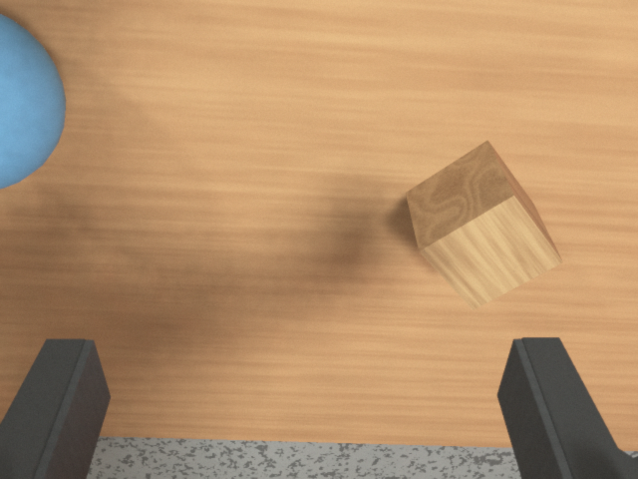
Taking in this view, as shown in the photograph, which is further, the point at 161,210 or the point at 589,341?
the point at 589,341

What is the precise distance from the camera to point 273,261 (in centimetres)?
28.1

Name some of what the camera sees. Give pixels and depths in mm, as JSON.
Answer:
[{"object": "block", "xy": [479, 228], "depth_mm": 222}]

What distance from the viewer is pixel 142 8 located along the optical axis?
0.692 feet

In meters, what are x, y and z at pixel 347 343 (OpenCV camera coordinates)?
(0.014, 0.052, 0.314)

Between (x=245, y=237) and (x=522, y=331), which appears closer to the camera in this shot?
(x=245, y=237)

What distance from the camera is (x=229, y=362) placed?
12.66 inches

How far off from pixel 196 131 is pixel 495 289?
5.12 inches

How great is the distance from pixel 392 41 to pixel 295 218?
0.276 feet

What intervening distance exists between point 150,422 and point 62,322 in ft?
0.279

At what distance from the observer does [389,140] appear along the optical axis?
24.4 cm

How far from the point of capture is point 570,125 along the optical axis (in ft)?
0.791

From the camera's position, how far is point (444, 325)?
1.010 ft

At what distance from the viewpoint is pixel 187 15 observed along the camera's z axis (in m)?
0.213

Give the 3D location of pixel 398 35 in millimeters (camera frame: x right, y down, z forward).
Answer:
(28, -71, 218)

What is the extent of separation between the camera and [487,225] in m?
0.221

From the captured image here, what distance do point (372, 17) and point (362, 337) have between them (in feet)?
0.521

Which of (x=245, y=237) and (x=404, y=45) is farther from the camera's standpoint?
(x=245, y=237)
